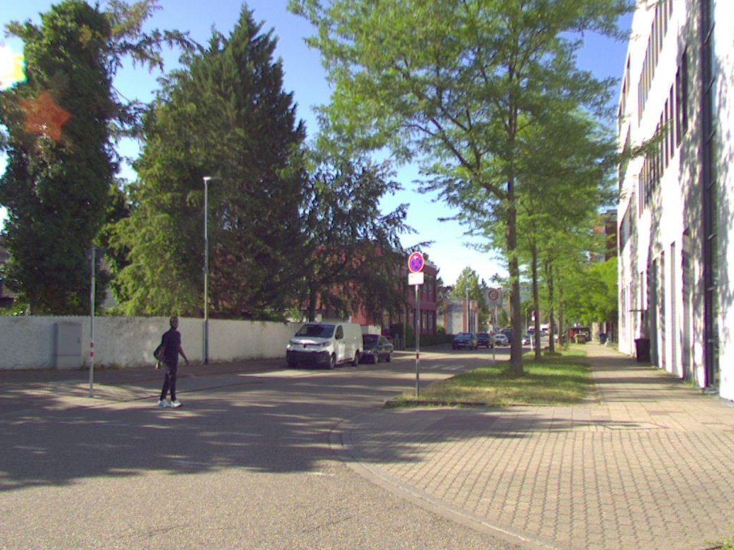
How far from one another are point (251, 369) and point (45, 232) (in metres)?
8.99

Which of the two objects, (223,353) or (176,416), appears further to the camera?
(223,353)

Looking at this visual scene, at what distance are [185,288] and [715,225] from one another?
2108cm

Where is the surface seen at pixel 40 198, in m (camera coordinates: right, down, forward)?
(-9.97, -2.27, 21.21)

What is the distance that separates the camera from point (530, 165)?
54.5ft

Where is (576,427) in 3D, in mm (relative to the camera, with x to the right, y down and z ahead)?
(3168, 2248, 10841)

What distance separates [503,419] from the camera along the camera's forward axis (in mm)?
11933

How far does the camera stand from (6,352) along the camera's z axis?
20.5 metres

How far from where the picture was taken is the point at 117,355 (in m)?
22.8

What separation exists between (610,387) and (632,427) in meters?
8.28

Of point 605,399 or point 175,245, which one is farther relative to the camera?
point 175,245

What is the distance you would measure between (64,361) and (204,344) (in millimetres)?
6591

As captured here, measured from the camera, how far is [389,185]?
36784mm

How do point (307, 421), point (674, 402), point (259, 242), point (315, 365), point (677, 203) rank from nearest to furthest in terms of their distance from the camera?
point (307, 421), point (674, 402), point (677, 203), point (315, 365), point (259, 242)

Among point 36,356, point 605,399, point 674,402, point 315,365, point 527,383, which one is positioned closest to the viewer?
point 674,402

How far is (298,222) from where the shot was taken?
107 ft

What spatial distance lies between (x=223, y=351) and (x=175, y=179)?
7.08m

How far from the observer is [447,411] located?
13448 mm

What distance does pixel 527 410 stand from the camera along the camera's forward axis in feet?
42.9

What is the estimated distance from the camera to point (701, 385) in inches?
726

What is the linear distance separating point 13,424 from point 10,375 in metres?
9.82

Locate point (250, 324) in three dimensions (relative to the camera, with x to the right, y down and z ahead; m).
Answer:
(-5.16, 2.14, 30.85)
